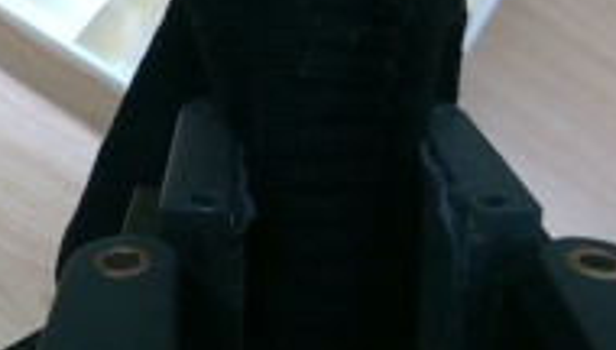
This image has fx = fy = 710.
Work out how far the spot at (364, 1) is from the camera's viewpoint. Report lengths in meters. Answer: 0.083 meters.
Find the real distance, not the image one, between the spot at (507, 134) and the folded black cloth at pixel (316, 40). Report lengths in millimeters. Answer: 222 millimeters.
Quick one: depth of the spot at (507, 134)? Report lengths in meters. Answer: 0.290 meters.
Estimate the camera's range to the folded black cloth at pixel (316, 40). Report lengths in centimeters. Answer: 8.2 centimeters.
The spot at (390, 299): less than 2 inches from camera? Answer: No.
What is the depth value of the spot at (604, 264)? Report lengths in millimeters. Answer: 74 millimeters.
